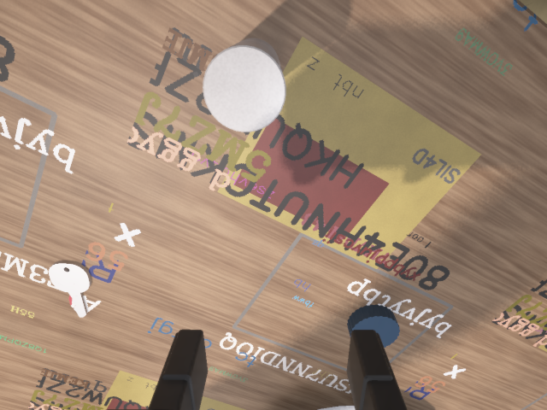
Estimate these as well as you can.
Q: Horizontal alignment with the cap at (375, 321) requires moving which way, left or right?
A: right
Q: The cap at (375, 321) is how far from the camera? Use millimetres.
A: 244
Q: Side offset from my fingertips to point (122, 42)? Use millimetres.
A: left by 77
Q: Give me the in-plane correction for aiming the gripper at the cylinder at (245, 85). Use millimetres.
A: left by 10; up by 89
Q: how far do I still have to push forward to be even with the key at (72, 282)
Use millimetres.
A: 103
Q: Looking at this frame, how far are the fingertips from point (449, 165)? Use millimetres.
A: 151
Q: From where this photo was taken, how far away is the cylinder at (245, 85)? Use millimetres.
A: 104
